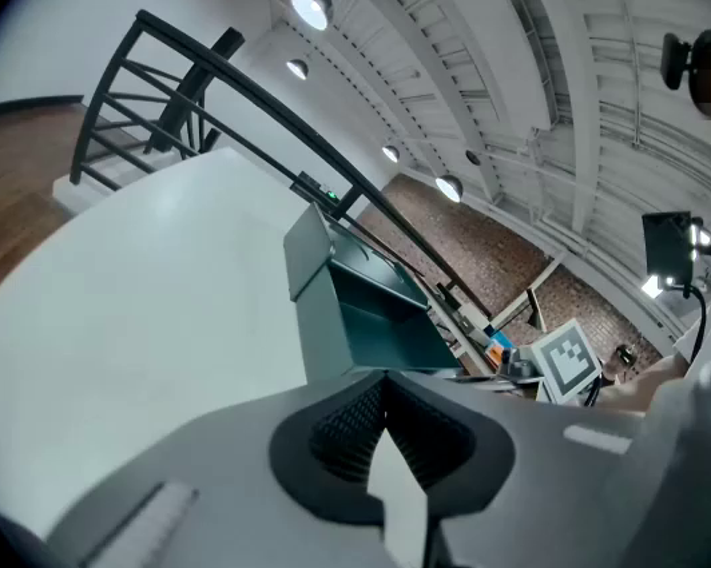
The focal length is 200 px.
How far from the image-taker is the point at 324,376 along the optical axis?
0.599ft

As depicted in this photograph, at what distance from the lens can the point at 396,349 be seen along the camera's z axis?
0.346m

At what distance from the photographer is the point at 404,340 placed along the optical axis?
38.4cm

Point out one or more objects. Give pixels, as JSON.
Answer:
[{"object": "box", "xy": [370, 312]}, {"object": "black railing", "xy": [225, 78]}]

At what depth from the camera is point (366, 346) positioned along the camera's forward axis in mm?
302
